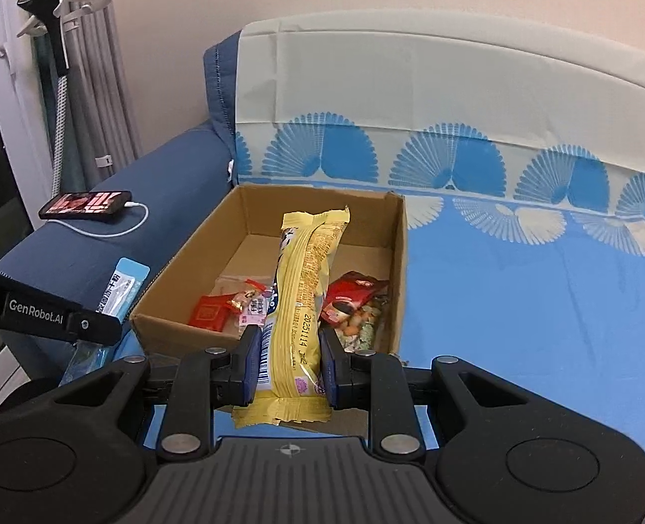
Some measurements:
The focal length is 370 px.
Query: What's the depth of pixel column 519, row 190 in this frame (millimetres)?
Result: 759 mm
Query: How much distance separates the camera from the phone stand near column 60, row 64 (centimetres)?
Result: 64 cm
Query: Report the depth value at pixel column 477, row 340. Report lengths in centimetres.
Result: 48 cm
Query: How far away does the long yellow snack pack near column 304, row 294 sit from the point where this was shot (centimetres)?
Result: 14 cm
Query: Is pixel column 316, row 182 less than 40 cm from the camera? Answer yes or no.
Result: no
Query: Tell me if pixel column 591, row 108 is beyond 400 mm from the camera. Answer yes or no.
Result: yes
